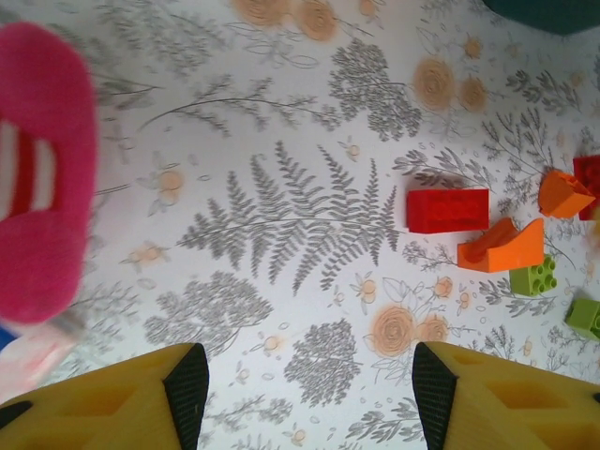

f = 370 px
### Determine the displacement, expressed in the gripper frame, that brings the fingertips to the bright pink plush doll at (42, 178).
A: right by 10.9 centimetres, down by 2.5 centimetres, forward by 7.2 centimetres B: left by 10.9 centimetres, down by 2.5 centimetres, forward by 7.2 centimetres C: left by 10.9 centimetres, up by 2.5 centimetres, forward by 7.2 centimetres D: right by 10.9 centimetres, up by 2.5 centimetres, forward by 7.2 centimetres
C

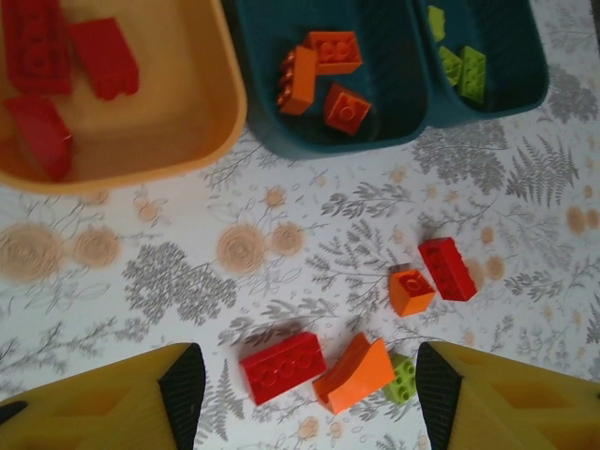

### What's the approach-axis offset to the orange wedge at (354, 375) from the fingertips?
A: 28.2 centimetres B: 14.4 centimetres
B

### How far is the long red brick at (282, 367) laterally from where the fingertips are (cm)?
Left by 1.8 centimetres.

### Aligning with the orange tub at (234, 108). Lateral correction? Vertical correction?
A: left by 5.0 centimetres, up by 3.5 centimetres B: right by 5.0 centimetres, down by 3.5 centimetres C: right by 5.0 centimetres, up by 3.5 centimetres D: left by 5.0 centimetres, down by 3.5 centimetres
A

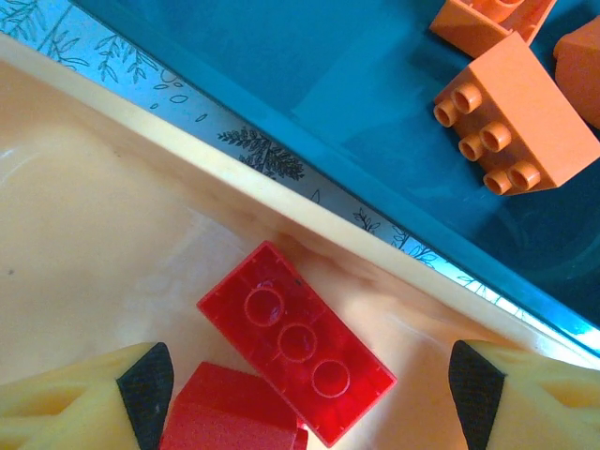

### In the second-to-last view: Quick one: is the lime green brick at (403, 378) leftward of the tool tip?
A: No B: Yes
A

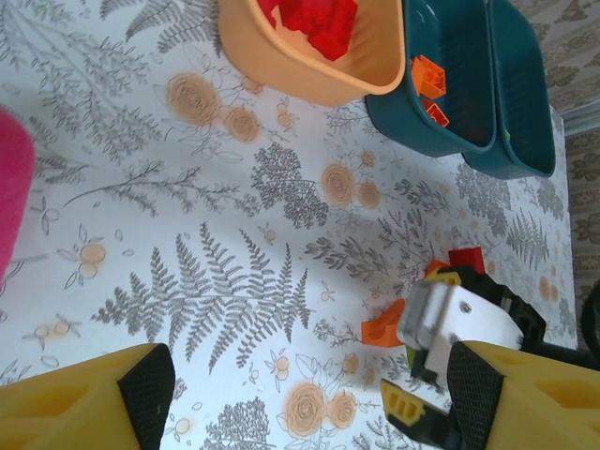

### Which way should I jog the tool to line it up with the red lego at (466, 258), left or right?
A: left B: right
B

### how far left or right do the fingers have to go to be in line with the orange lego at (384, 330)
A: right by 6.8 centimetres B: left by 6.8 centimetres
A

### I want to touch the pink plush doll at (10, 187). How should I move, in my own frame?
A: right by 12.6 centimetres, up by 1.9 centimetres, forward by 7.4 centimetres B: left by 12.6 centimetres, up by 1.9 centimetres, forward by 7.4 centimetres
B

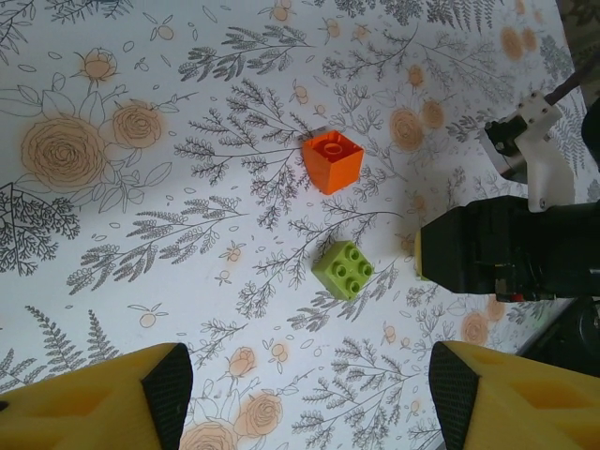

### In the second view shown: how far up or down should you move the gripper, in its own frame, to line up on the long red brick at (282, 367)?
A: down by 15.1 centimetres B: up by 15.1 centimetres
A

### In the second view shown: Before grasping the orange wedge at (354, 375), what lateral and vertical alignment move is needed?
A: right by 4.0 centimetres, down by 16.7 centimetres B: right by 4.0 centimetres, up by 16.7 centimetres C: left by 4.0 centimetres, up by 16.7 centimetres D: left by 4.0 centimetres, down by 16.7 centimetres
A

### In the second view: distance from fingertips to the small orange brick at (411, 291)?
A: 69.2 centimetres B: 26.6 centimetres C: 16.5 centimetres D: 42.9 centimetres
B

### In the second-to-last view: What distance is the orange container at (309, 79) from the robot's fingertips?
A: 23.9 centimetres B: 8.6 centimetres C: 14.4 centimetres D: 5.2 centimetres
A

